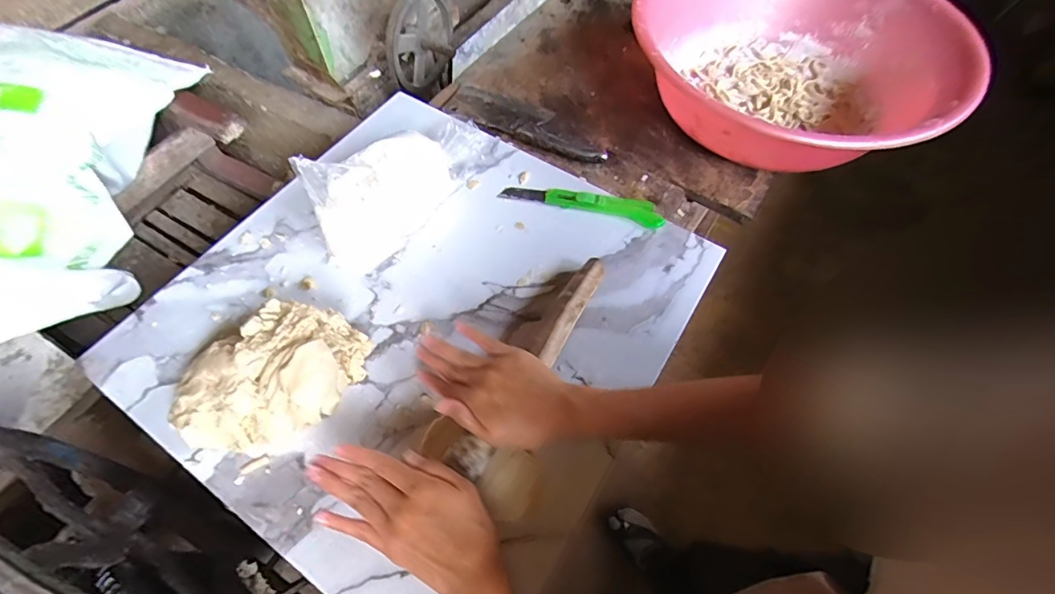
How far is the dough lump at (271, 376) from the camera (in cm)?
41.8
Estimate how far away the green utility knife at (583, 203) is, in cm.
55.4
